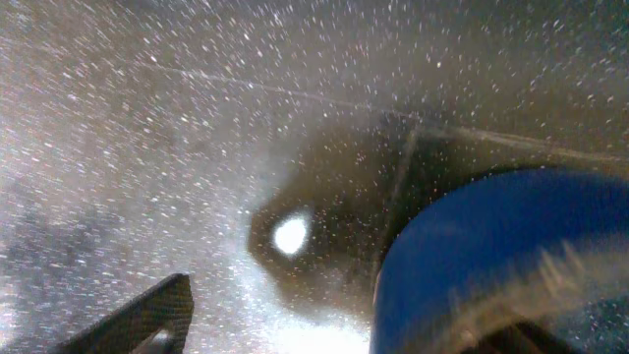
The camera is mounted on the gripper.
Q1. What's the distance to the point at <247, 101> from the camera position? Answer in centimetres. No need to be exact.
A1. I'd say 12 centimetres.

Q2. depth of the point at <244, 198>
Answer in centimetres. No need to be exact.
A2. Roughly 12 centimetres from the viewpoint.

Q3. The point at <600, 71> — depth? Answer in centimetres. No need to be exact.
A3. About 9 centimetres from the camera.

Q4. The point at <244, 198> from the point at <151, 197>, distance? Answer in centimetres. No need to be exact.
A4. It's about 4 centimetres.

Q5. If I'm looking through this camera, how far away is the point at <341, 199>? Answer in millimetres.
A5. Around 114 millimetres.

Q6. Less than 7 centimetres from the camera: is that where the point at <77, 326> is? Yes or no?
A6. no

